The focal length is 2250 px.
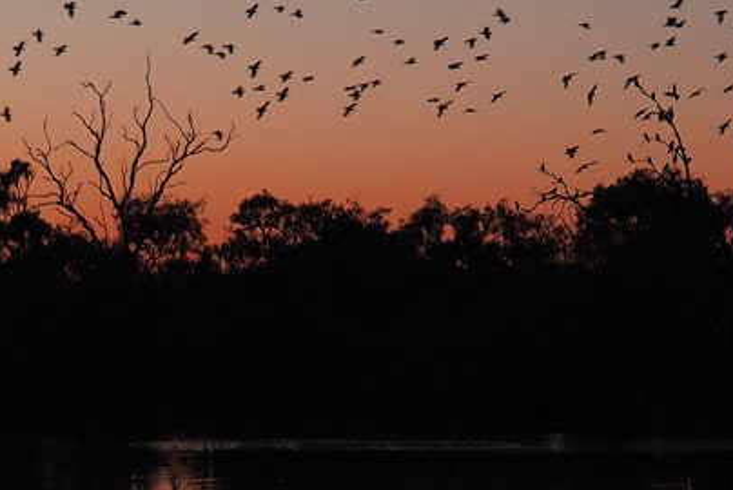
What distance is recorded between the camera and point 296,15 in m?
46.8

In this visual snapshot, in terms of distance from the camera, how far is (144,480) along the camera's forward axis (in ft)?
150

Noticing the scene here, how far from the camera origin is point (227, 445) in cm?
5942

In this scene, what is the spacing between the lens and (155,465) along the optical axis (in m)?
50.9

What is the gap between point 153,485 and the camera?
1733 inches

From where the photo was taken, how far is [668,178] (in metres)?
77.6
